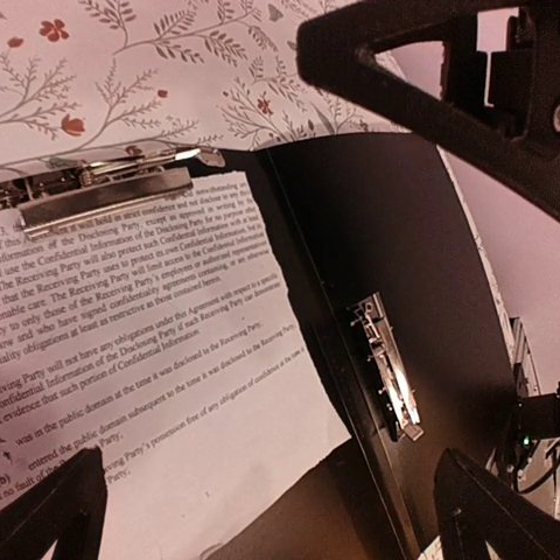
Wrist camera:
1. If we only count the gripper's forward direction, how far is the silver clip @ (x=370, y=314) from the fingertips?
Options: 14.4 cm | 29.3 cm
14.4 cm
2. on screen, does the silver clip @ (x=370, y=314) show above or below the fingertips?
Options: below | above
above
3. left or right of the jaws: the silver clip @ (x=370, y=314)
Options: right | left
right
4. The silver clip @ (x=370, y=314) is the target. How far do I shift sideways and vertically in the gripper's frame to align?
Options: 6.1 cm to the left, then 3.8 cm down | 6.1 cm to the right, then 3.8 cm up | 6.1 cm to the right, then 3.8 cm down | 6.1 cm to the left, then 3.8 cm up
6.1 cm to the right, then 3.8 cm down
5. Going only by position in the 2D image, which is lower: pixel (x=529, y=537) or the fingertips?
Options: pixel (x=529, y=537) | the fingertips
pixel (x=529, y=537)
